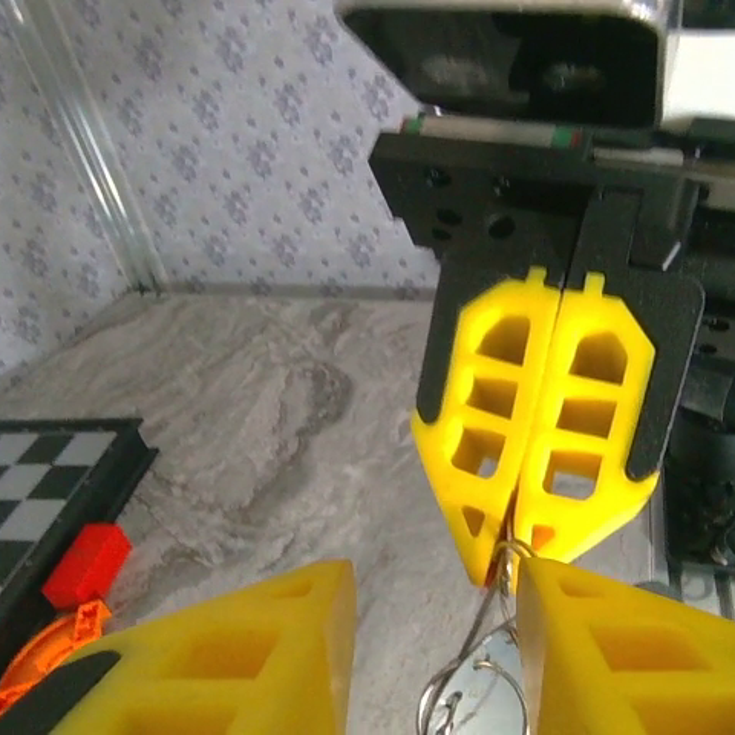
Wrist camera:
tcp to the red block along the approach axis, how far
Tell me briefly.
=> 25.5 centimeters along the approach axis.
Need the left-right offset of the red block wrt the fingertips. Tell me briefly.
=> 25.5 centimeters to the left or so.
